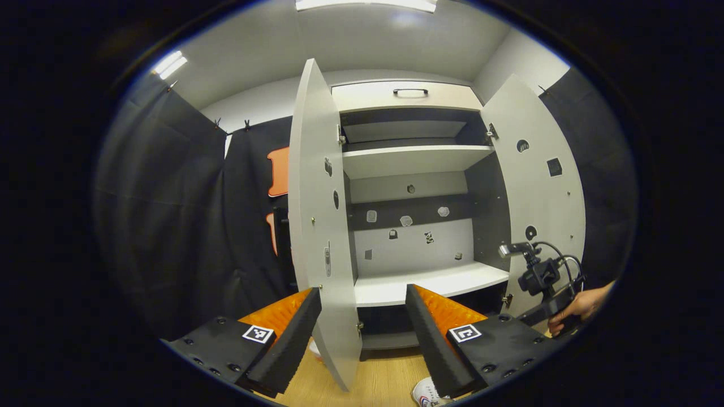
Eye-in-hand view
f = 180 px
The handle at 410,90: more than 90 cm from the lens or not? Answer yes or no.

No

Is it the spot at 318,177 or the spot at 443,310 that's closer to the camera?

The spot at 443,310

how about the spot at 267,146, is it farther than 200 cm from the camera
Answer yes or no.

No

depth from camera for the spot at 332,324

19.9 cm

